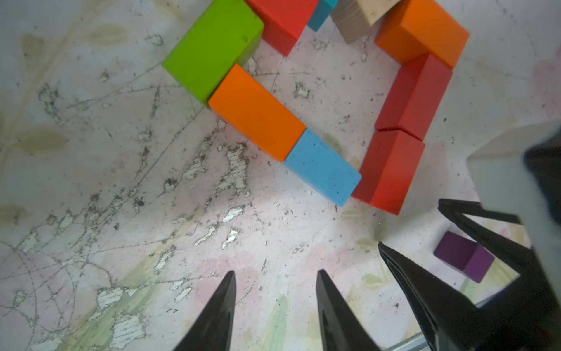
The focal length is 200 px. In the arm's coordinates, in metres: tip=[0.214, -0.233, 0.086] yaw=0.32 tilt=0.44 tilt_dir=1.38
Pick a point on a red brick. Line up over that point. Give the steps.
Red brick: at (285, 21)
Going straight down, the gripper lands at: (257, 227)
Offset right in the picture ~ 0.016 m
Offset up in the picture ~ 0.136 m
Picture right, in the arm's axes = (cos(yaw), sin(yaw)) = (cos(0.32), sin(0.32)) = (0.949, 0.315)
Picture up, in the arm's axes = (-sin(yaw), cos(yaw)) = (-0.315, 0.949)
Move = offset right * picture right + offset up * picture up = 0.016 * (0.949, 0.315) + 0.136 * (-0.315, 0.949) = (-0.028, 0.134) m
Target = tip + move = (0.214, -0.233) + (-0.028, 0.134) = (0.186, -0.099) m
Distance to move = sqrt((-0.028)**2 + 0.134**2) = 0.137 m
Lined up before moving (within 0.02 m)? 0.137 >= 0.02, so no
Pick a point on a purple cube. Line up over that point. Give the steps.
Purple cube: at (464, 256)
Going straight down, the gripper lands at: (257, 227)
Offset right in the picture ~ 0.198 m
Offset up in the picture ~ -0.036 m
Picture right, in the arm's axes = (cos(yaw), sin(yaw)) = (cos(0.32), sin(0.32)) = (0.949, 0.315)
Picture up, in the arm's axes = (-sin(yaw), cos(yaw)) = (-0.315, 0.949)
Move = offset right * picture right + offset up * picture up = 0.198 * (0.949, 0.315) + (-0.036) * (-0.315, 0.949) = (0.199, 0.028) m
Target = tip + move = (0.214, -0.233) + (0.199, 0.028) = (0.413, -0.205) m
Distance to move = sqrt(0.199**2 + 0.028**2) = 0.201 m
Lined up before moving (within 0.02 m)? 0.201 >= 0.02, so no
